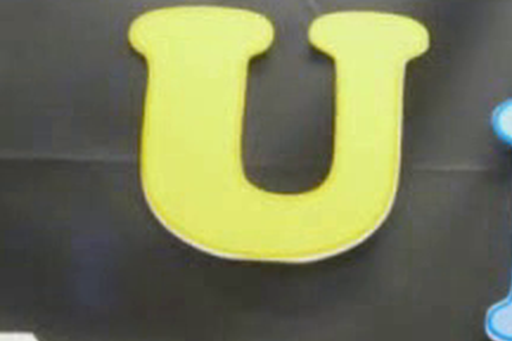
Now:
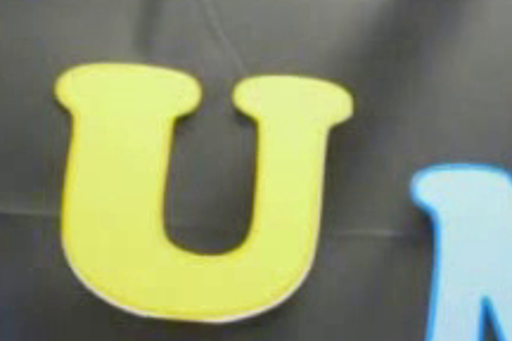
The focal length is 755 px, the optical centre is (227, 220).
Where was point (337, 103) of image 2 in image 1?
[413, 37]
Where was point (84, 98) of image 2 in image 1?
[157, 42]
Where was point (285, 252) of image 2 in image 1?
[367, 190]
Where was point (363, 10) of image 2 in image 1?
out of view
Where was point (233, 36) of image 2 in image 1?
out of view
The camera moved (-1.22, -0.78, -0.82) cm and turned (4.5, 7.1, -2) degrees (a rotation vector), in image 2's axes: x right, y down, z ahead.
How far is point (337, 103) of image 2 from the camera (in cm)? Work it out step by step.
Same point in image 1: (413, 37)
Lens distortion: too large to triangulate
Depth by eye ≈ 92.0 cm
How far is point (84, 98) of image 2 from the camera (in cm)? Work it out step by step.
Same point in image 1: (157, 42)
Lens distortion: too large to triangulate
Depth by eye ≈ 92.8 cm
